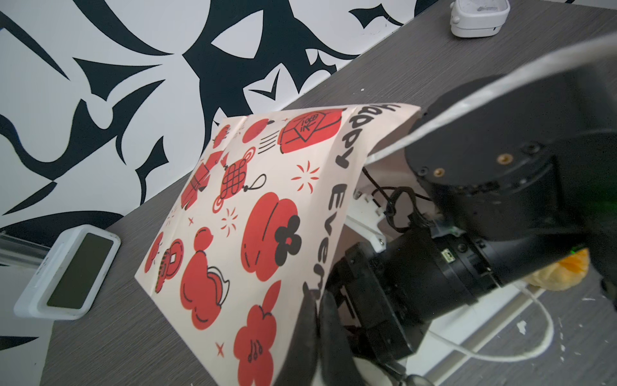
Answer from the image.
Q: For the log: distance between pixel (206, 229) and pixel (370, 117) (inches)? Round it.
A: ~6 inches
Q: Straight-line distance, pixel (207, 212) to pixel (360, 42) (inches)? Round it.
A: ~22 inches
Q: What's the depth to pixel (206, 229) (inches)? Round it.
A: ~7 inches
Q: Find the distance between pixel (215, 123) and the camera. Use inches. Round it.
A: ~19 inches
